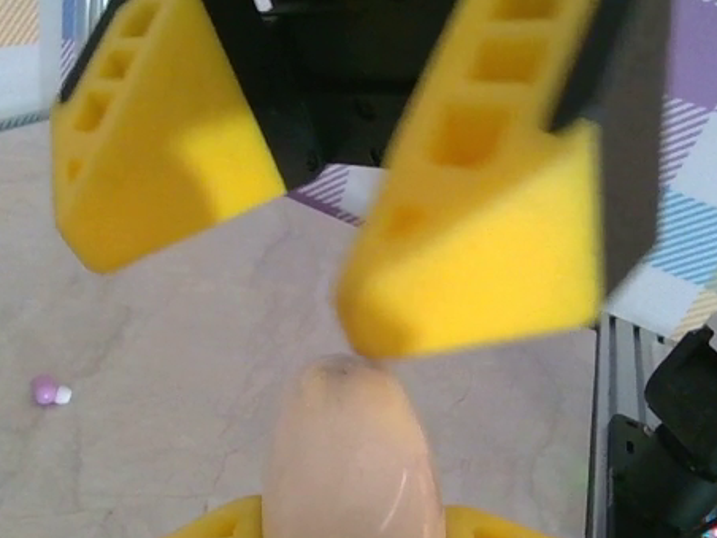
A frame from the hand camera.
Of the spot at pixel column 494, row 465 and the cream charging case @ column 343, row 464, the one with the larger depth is the spot at pixel column 494, row 465.
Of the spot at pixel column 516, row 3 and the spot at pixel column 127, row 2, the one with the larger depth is the spot at pixel column 127, row 2.
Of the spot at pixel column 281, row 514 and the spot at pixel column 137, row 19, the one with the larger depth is the spot at pixel column 137, row 19.
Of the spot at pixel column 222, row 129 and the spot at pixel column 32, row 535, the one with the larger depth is the spot at pixel column 32, row 535.
